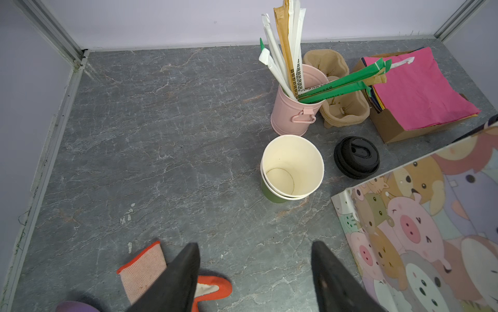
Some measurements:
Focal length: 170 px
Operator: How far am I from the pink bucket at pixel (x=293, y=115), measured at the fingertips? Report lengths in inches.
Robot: 11.0 inches.
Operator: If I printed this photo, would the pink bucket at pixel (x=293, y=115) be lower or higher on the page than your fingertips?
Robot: Higher.
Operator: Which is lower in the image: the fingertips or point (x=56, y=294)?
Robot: Point (x=56, y=294).
